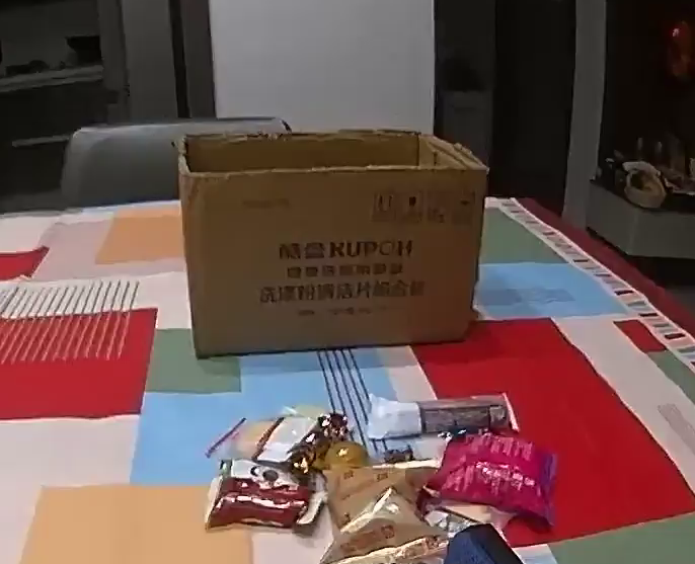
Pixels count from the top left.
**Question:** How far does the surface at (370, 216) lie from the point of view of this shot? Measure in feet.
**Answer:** 1.5 feet.

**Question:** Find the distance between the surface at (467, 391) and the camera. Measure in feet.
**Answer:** 1.5 feet.

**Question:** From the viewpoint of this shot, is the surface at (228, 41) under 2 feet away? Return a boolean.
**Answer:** False

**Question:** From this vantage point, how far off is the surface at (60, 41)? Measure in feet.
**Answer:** 10.3 feet.

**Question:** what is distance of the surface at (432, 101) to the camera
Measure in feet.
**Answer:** 5.5 feet.

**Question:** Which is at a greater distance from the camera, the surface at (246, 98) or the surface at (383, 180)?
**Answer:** The surface at (246, 98).

